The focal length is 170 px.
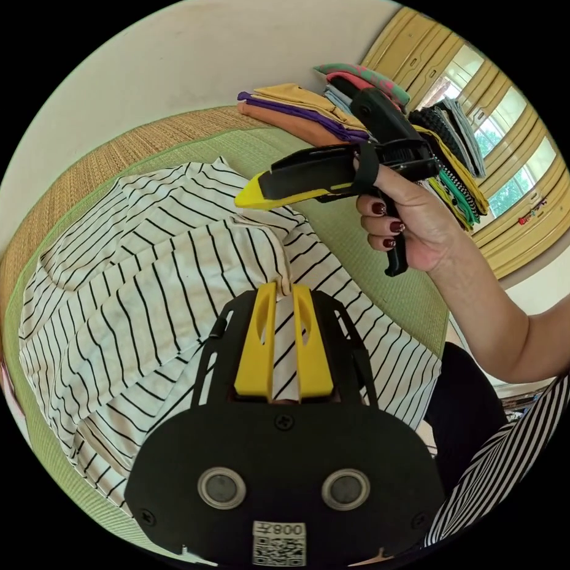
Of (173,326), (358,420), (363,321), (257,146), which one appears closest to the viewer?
(358,420)

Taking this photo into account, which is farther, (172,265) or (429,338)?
(429,338)

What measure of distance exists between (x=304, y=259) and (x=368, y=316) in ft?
0.528

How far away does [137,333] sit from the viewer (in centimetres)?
17.7

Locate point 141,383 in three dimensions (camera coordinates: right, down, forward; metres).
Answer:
(-0.192, 0.129, 0.158)

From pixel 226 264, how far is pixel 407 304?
401mm

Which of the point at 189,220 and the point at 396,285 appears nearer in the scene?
the point at 189,220

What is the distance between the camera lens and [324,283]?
0.296m

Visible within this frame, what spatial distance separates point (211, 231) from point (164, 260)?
8.7 cm

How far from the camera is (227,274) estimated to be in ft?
0.804

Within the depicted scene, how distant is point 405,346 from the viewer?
0.296 meters

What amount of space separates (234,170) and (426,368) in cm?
66.8

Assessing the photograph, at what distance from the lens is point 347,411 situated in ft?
0.157

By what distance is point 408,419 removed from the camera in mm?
225

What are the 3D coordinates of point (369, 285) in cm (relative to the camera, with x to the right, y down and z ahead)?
(17.7, 0.0, 33.7)

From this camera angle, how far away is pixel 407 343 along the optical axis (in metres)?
0.300

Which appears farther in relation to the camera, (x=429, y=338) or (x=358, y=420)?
(x=429, y=338)

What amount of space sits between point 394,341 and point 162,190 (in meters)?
0.575

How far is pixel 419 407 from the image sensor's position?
239 mm

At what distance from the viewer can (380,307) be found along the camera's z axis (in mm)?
322

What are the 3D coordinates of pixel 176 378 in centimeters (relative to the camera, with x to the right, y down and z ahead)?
(-14.3, 12.2, 18.0)

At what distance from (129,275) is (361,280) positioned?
41.5 centimetres

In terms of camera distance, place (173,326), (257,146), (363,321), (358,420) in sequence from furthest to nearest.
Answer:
(257,146) → (363,321) → (173,326) → (358,420)
